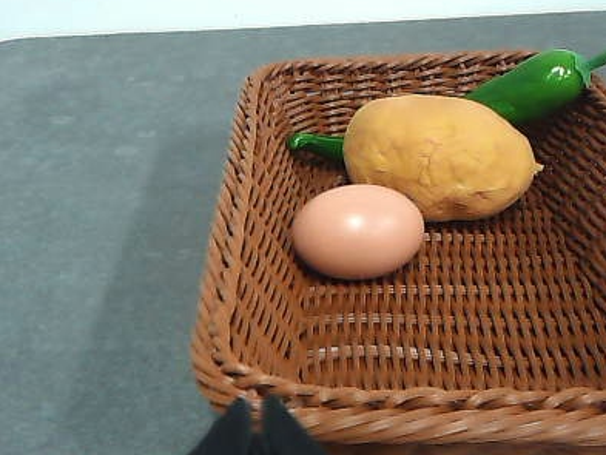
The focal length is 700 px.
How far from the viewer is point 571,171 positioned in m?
0.370

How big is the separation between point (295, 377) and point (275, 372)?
0.018m

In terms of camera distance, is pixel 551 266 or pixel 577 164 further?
pixel 577 164

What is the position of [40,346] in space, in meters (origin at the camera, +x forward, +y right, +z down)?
(0.308, -0.118, 0.054)

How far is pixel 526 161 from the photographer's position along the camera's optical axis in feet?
1.123

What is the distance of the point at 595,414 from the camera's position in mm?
196

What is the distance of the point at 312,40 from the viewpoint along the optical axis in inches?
26.58

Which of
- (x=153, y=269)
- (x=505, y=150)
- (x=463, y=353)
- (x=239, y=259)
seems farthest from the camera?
(x=153, y=269)

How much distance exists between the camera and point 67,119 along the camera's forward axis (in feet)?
1.726

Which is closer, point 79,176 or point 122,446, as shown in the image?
point 122,446

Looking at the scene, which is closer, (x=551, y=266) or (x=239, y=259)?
(x=239, y=259)

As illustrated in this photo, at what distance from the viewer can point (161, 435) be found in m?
0.265

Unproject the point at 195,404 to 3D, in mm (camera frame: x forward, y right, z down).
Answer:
(278, -43, 72)

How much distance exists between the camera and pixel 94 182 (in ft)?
1.442

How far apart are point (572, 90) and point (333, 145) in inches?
4.96

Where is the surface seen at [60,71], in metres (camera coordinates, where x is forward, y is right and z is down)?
(0.620, -0.217, -0.140)

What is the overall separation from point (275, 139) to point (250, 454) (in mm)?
294

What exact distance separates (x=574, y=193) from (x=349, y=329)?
14.3cm

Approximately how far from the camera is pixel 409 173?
338 mm

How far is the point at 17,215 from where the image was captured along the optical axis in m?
0.405

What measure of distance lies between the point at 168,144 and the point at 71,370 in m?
0.224

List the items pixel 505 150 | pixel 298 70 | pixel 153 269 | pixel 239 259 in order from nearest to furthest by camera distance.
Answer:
pixel 239 259, pixel 505 150, pixel 153 269, pixel 298 70

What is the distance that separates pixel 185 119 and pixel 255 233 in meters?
0.257
